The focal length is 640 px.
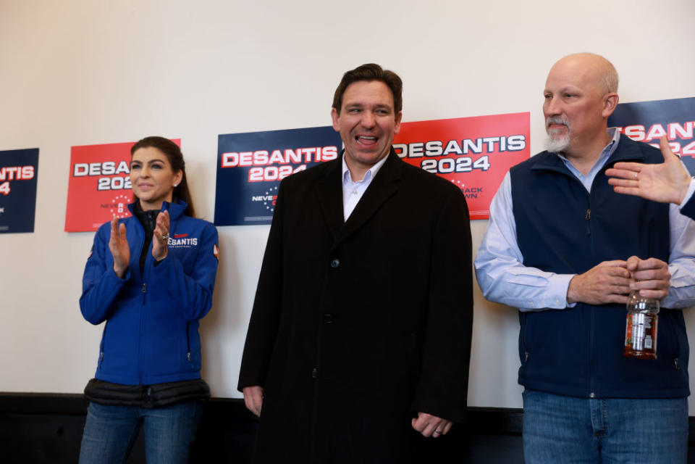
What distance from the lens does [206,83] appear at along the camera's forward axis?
3.26 meters

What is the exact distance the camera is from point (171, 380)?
8.38ft

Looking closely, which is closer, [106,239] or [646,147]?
[646,147]

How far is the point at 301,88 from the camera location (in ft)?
10.1

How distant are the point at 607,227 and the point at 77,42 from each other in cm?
294

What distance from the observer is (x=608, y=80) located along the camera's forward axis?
2.23 m

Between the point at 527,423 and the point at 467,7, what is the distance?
1.80m

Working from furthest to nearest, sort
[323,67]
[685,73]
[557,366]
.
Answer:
[323,67] → [685,73] → [557,366]

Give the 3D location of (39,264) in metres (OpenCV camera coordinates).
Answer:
(-1.63, 0.17, 3.38)

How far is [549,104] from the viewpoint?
224 centimetres

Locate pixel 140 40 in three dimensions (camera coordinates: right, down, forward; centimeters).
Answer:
(-111, -102, 340)

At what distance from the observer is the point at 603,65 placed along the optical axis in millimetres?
2240

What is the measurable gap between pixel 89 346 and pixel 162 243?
3.65ft

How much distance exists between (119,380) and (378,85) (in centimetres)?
153

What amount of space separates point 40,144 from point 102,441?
1785mm

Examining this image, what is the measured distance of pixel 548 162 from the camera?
87.2 inches

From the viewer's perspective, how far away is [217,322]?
304 centimetres

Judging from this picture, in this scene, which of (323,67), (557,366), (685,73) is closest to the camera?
(557,366)

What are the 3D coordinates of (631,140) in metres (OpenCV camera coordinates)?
(0.99, -0.32, 2.22)

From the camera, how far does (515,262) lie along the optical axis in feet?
7.16

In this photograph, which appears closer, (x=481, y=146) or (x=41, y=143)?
(x=481, y=146)

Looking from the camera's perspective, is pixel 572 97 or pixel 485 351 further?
pixel 485 351

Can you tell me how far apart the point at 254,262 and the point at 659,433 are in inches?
72.7
